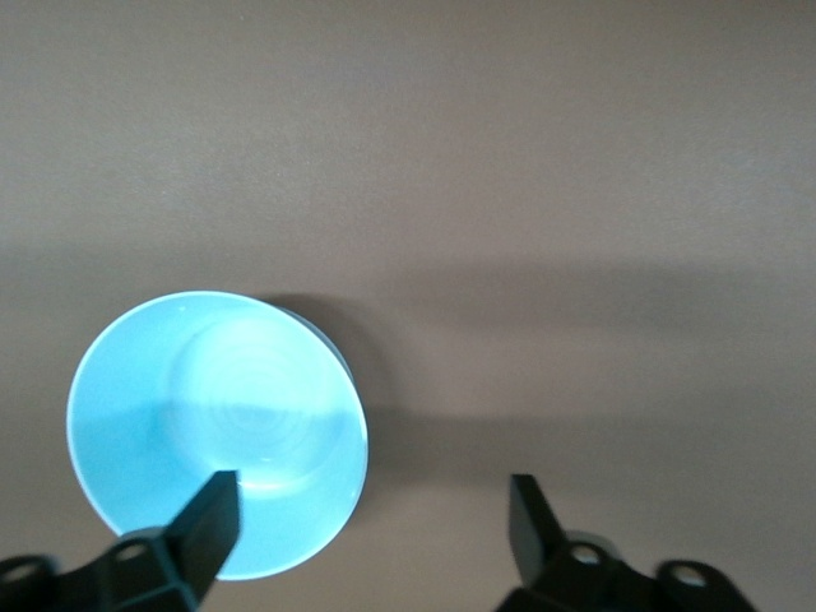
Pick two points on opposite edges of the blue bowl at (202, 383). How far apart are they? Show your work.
True size ≈ 11.9 cm
Edge pixels: (77, 367), (360, 491)
Size in the image = √((360 - 77)² + (491 - 367)²) = 309 px
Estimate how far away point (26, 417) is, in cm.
24.4
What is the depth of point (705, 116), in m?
0.207
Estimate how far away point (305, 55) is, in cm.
21.0
